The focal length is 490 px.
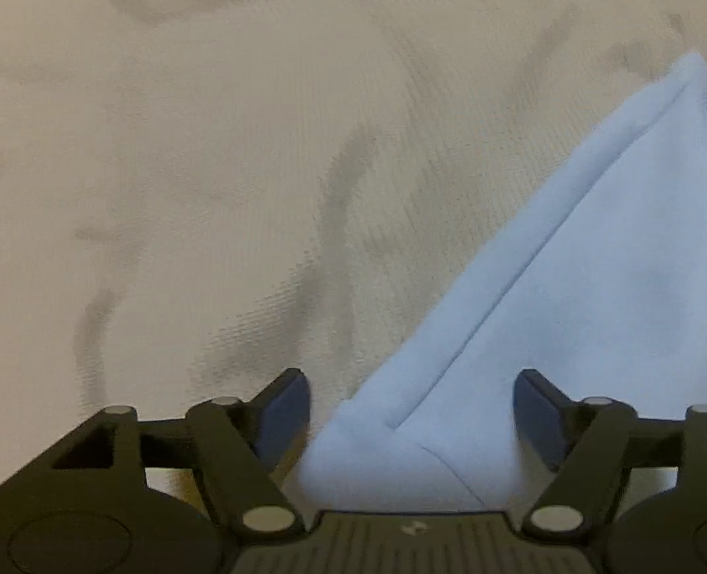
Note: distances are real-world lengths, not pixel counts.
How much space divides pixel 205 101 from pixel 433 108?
0.080 m

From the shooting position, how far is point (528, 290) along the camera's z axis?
0.131 metres

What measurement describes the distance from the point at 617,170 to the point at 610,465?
0.338 feet

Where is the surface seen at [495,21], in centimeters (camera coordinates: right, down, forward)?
(4.9, -9.7, 15.5)

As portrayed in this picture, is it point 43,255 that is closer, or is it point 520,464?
point 520,464

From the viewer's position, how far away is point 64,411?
0.135 meters

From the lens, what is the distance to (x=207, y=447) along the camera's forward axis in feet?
0.276

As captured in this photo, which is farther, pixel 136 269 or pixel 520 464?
pixel 136 269

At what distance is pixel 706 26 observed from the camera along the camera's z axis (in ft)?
0.478

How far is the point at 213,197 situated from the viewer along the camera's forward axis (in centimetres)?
14.9

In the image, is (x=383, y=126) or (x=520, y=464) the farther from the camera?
(x=383, y=126)

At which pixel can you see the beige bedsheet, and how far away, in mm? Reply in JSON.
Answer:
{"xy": [224, 103], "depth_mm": 158}

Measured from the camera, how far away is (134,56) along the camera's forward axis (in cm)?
16.7

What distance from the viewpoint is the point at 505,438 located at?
0.120m

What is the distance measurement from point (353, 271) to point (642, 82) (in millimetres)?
124

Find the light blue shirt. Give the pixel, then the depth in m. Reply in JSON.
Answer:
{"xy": [652, 288], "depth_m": 0.126}

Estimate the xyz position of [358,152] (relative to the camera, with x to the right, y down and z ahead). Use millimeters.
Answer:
(1, -42, 148)

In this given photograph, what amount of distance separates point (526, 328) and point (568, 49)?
104 mm

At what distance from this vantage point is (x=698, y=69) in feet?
0.463
